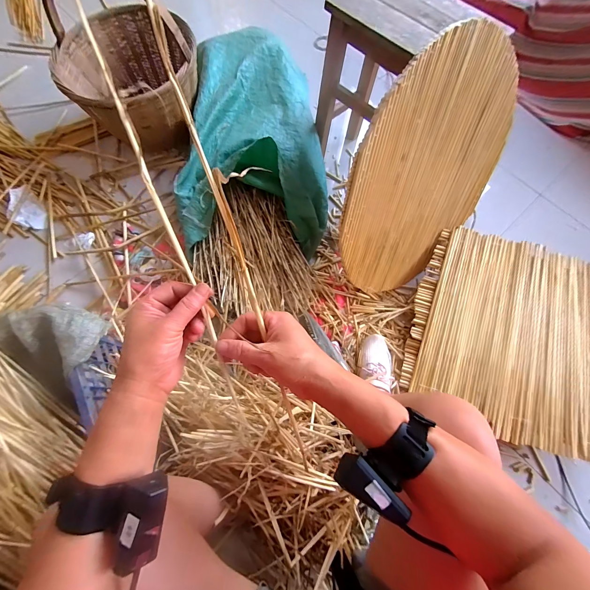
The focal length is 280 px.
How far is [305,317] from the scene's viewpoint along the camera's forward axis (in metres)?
0.745

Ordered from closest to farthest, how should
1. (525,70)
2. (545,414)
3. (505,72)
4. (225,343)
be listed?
(225,343) → (505,72) → (545,414) → (525,70)

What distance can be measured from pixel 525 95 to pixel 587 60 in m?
0.204

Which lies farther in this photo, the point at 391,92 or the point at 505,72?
the point at 505,72

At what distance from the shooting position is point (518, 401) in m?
0.726

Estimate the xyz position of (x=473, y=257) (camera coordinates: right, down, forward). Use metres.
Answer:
(0.518, -0.108, 0.807)

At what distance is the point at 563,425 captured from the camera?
2.288 ft

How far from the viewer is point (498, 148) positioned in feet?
2.478

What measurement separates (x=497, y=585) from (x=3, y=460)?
69.1 centimetres

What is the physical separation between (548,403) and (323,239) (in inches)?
29.26

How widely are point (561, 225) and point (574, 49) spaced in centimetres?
76.1

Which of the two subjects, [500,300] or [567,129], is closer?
[500,300]

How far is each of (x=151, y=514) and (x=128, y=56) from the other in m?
1.380

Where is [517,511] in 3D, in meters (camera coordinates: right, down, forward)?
(0.189, 0.184, 0.236)

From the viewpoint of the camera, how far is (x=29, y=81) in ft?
3.581

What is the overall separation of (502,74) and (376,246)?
43.5cm

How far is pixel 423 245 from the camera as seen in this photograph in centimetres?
81.8

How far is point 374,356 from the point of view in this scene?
754 millimetres

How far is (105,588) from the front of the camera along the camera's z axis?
0.764ft

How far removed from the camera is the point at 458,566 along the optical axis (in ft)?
0.971

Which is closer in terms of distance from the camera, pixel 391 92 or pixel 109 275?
pixel 391 92

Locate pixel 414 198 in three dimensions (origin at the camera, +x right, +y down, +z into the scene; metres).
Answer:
(0.278, -0.226, 0.648)

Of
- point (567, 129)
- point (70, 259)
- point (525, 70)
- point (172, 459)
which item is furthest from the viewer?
point (525, 70)
